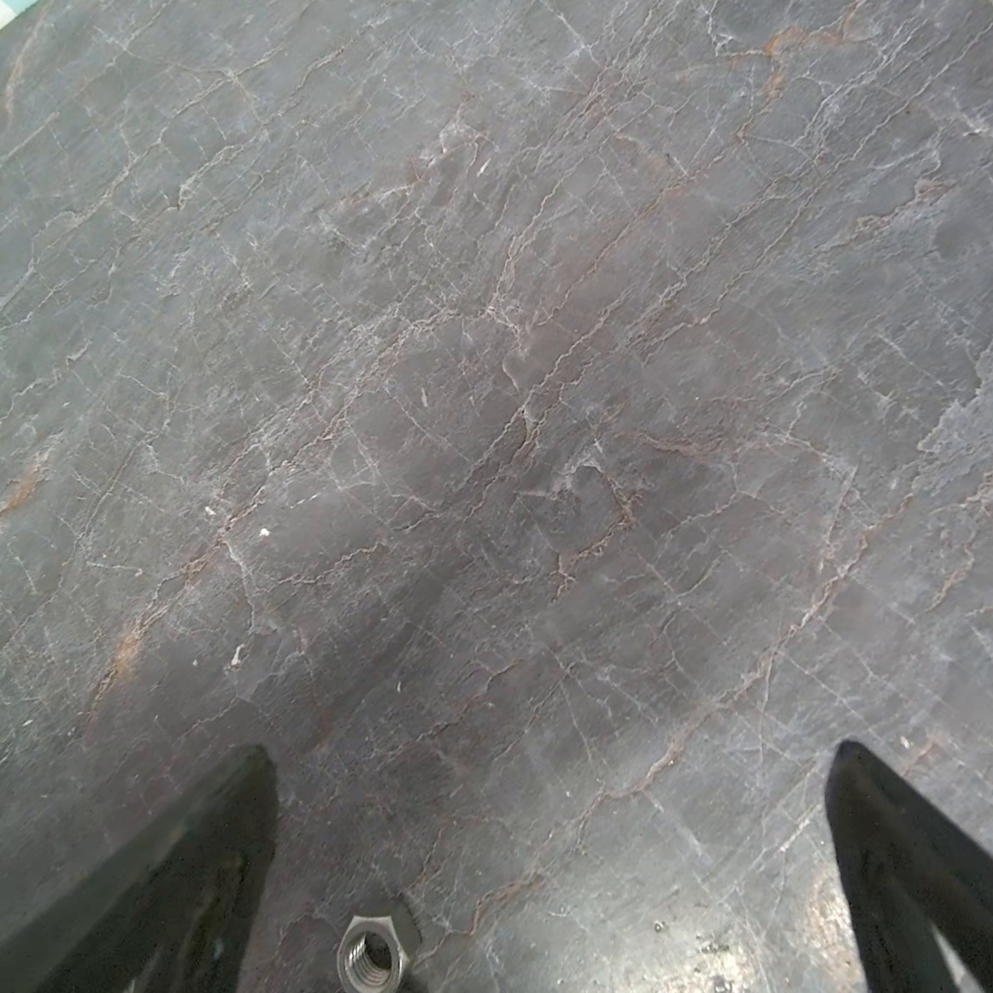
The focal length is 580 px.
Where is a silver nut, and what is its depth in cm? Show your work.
Position in the image: (379, 944)
Opposite edges: (339, 947), (420, 947)
Apparent size = 420 - 339 = 81 px
True size ≈ 2.7 cm
Depth = focal length * true size / apparent size = 580 * 2.7 / 81 = 19.3 cm
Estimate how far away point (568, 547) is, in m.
0.21
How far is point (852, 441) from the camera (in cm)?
19.8
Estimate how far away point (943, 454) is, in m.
0.19
